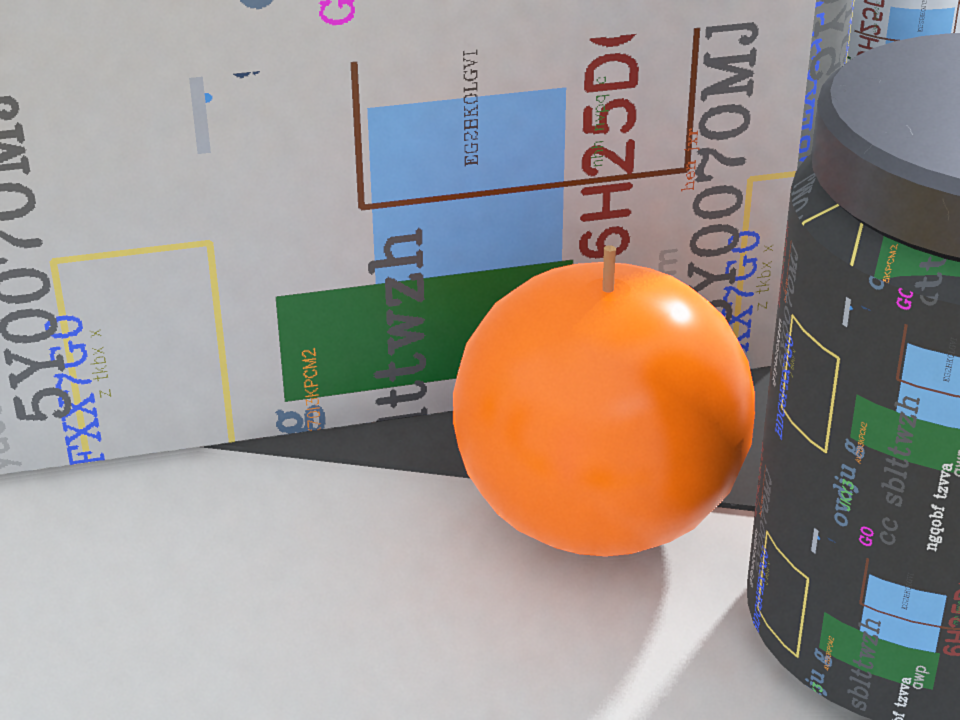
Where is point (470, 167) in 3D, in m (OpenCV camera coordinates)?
(-0.002, -0.045, 0.385)

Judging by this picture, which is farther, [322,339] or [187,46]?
[322,339]

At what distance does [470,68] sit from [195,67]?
6.1 cm

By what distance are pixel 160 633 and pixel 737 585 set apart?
0.421 feet

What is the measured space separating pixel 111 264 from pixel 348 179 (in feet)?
0.190

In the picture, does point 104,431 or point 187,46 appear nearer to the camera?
point 187,46

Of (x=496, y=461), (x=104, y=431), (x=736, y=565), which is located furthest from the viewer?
(x=104, y=431)

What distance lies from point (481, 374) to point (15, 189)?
111 mm

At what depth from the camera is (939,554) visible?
29.8 cm

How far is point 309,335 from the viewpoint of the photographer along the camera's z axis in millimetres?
400

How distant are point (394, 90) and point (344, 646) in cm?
12.4

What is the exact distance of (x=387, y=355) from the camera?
0.408 metres

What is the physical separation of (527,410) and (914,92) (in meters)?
0.102

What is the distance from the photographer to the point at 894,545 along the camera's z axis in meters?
0.301

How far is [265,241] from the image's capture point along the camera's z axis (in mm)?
383

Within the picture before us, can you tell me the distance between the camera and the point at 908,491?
293mm

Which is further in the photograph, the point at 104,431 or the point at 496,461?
the point at 104,431

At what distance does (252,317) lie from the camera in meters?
0.393

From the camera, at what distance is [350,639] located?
355mm

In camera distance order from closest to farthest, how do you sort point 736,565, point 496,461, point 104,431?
point 496,461, point 736,565, point 104,431

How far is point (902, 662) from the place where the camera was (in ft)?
1.029

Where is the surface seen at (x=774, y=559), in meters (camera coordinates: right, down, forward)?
(0.059, 0.040, 0.330)

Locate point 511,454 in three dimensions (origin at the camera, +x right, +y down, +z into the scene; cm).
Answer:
(0.7, 2.0, 34.6)
